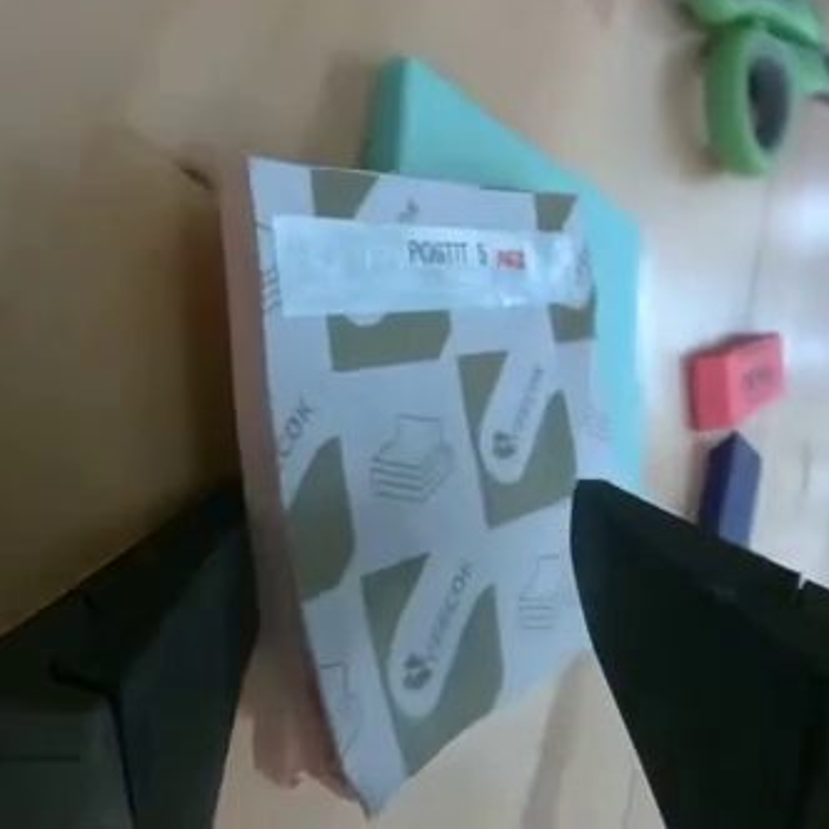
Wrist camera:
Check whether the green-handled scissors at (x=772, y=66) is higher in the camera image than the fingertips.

Yes.

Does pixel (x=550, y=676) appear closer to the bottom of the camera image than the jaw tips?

Yes.

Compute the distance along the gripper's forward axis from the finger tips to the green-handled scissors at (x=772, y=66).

14.9 cm.

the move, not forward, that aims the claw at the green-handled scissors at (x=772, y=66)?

10.8 cm to the right; 5.7 cm up.

